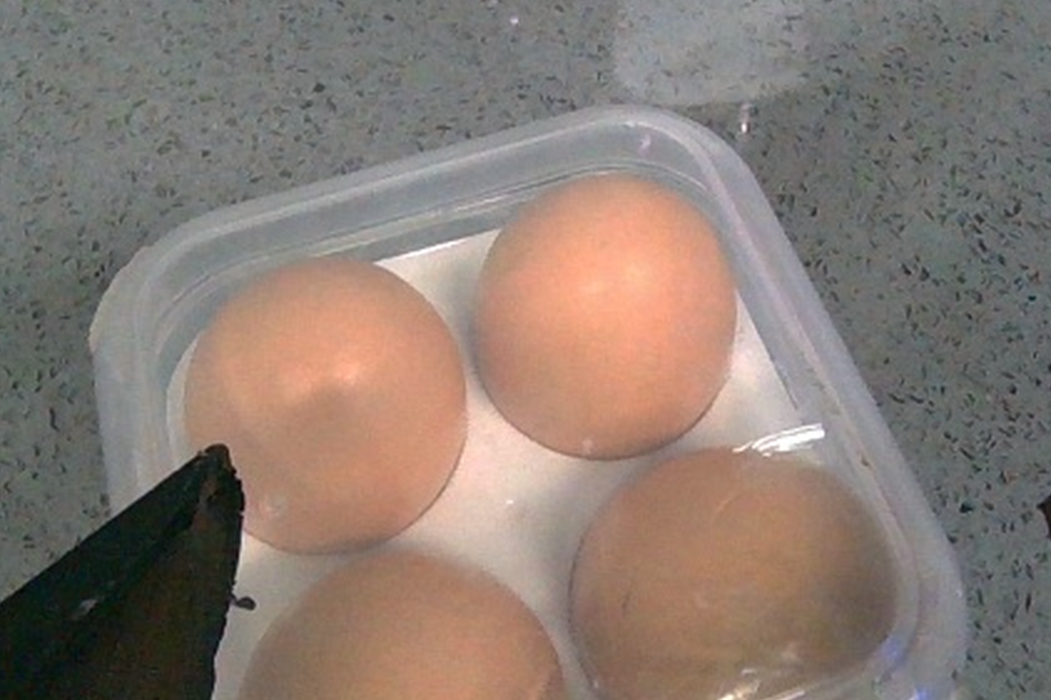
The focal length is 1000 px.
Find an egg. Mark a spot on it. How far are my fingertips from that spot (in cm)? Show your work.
Where the fingertips would meet: at (643, 485), depth ≈ 10.2 cm
Egg: at (327, 372), depth ≈ 12.7 cm
Ahead = object depth − fingertip depth = 12.7 − 10.2 = 2.5 cm
Right of the fingertips ≈ -3.8 cm
Down from the fingertips ≈ -0.9 cm
Straight-line distance = √(ahead² + right² + down²) = √(2.5² + (-3.8)² + (-0.9)²) = 4.6 cm
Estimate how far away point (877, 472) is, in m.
0.13
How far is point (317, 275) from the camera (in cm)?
13.3
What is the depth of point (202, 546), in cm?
8.9
